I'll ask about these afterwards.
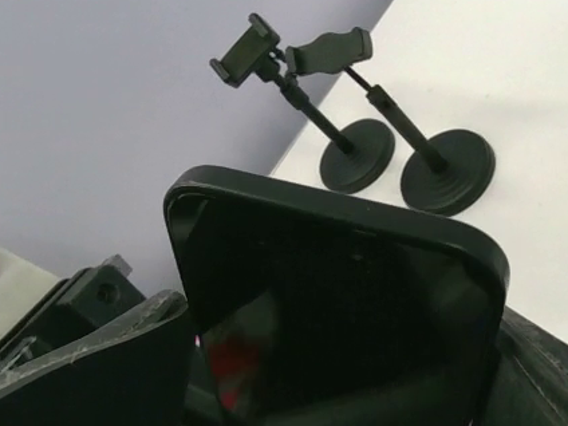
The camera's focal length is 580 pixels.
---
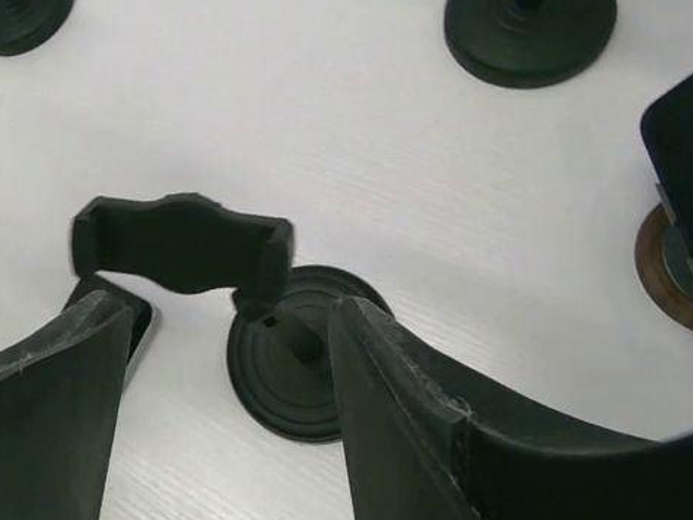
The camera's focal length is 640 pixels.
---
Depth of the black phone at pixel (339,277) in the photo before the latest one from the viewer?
That's 11.5 centimeters.
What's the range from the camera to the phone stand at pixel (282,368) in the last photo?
Estimated at 41.1 centimeters.
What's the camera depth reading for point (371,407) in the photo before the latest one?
About 13.1 centimeters from the camera.
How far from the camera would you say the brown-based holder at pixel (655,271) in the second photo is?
Its depth is about 40.3 centimeters.
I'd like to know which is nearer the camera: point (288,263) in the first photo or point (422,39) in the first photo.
It looks like point (288,263) in the first photo is nearer.
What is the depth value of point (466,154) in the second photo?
44.7 centimeters from the camera.
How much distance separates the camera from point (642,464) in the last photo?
Roughly 4.6 centimeters from the viewpoint.
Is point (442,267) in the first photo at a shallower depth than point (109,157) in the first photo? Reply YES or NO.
YES
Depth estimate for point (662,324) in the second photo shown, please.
I'd estimate 40.3 centimeters.
